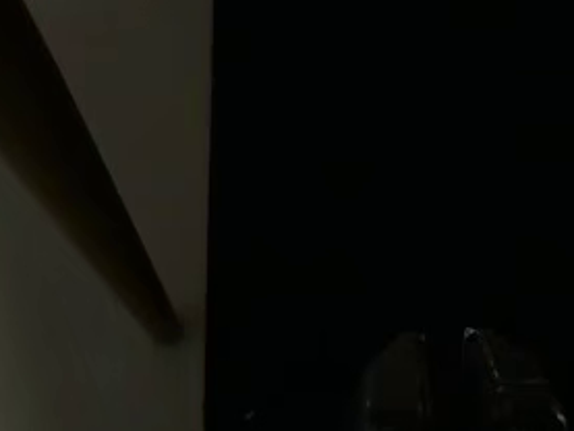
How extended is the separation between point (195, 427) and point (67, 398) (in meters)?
0.119

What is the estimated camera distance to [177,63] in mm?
834

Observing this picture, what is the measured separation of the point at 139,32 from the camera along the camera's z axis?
0.849 m

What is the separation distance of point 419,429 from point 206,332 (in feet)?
2.279

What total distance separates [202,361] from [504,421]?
2.276 feet

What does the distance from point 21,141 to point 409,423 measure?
0.370m

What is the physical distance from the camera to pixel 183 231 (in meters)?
0.790

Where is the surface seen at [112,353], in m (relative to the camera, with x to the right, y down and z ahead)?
(-0.152, 0.121, 0.774)

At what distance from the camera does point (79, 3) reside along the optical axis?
0.869m

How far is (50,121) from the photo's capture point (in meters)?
0.417

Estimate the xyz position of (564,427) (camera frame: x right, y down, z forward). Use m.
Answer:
(0.026, 0.020, 0.078)

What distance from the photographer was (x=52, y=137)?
0.427 m

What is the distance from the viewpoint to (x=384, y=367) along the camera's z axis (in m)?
0.085

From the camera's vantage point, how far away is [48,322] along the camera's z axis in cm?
79.4

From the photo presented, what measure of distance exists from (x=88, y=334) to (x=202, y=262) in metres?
0.120

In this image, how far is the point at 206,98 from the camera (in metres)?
0.821

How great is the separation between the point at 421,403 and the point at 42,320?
0.756 meters

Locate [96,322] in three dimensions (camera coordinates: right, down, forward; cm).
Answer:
(-16.8, 9.4, 78.4)
